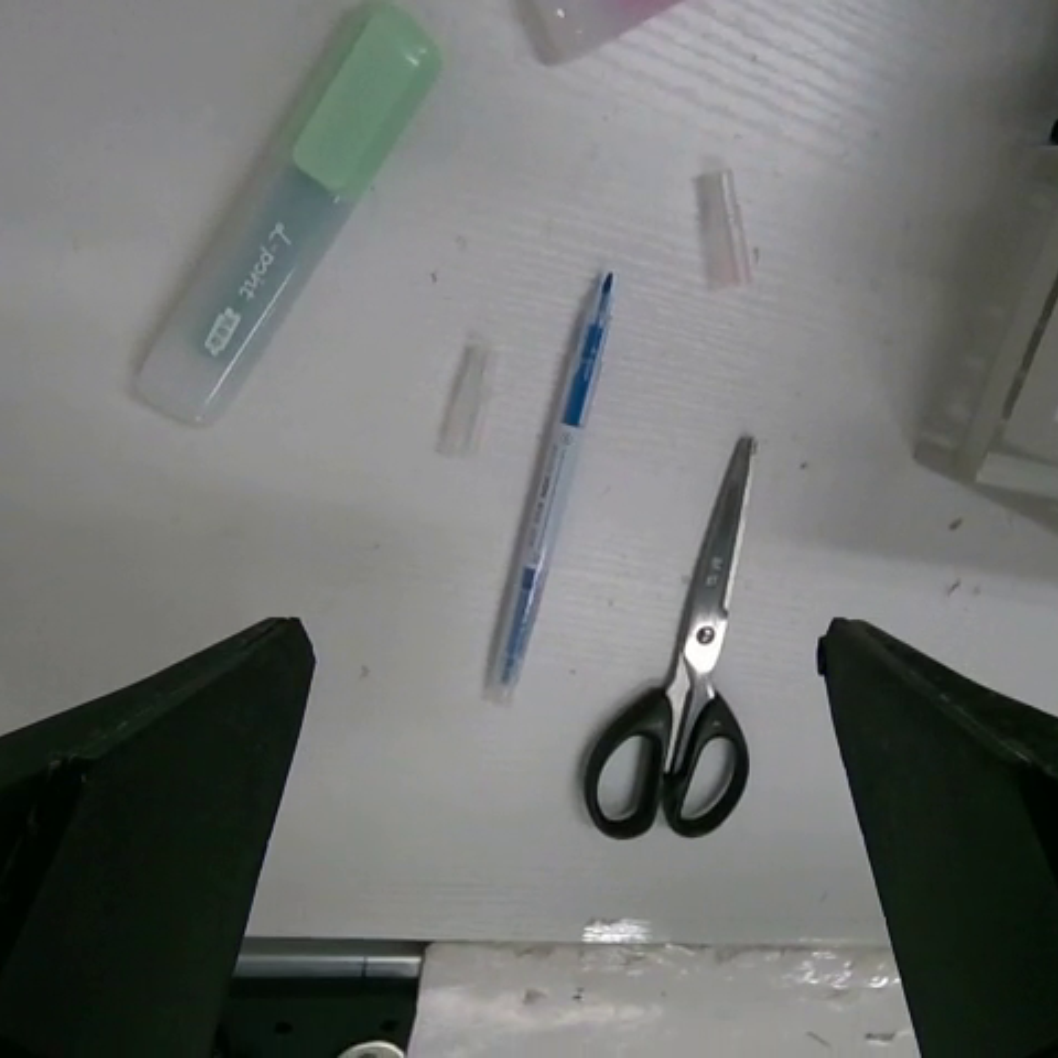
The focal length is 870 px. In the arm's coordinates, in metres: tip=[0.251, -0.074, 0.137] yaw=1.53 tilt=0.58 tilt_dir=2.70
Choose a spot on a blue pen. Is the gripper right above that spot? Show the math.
Blue pen: at (556, 474)
Going straight down, the gripper lands at: (477, 453)
Error right in the picture ≈ 0.024 m
Error up in the picture ≈ -0.009 m
Picture right, in the arm's axes = (cos(yaw), sin(yaw)) = (cos(1.53), sin(1.53)) = (0.041, 0.999)
Picture up, in the arm's axes = (-sin(yaw), cos(yaw)) = (-0.999, 0.041)
Move = error right × picture right + error up × picture up = 0.024 × (0.041, 0.999) + (-0.009) × (-0.999, 0.041) = (0.010, 0.024) m
Goal = tip + move = (0.251, -0.074) + (0.010, 0.024) = (0.261, -0.050) m
Distance to move = √(0.010² + 0.024²) = 0.026 m
Lined up (within 0.02 m)? 0.026 ≥ 0.02, so no
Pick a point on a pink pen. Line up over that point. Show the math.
Pink pen: at (560, 42)
Going straight down, the gripper lands at: (477, 453)
Error right in the picture ≈ 0.028 m
Error up in the picture ≈ 0.112 m
Picture right, in the arm's axes = (cos(yaw), sin(yaw)) = (cos(1.53), sin(1.53)) = (0.041, 0.999)
Picture up, in the arm's axes = (-sin(yaw), cos(yaw)) = (-0.999, 0.041)
Move = error right × picture right + error up × picture up = 0.028 × (0.041, 0.999) + 0.112 × (-0.999, 0.041) = (-0.111, 0.033) m
Goal = tip + move = (0.251, -0.074) + (-0.111, 0.033) = (0.140, -0.041) m
Distance to move = √((-0.111)² + 0.033²) = 0.116 m
Already lined up (within 0.02 m)? 0.116 ≥ 0.02, so no
